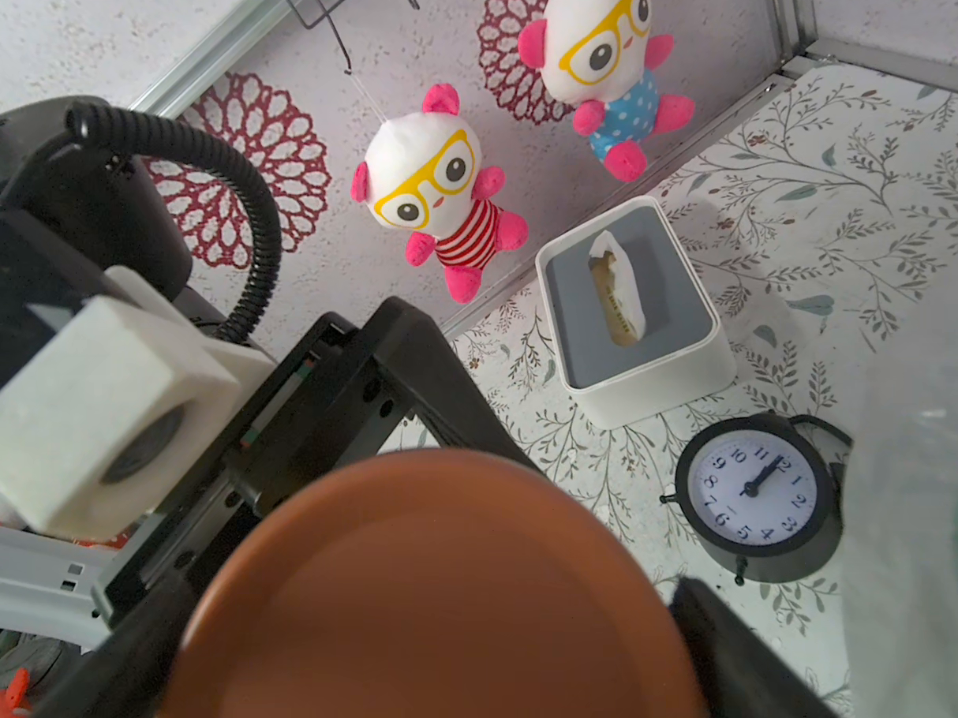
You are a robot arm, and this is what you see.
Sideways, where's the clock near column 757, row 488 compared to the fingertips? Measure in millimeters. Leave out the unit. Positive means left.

-203

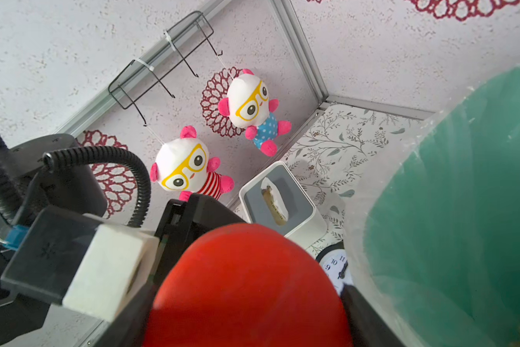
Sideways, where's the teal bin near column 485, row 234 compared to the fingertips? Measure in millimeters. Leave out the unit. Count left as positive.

-213

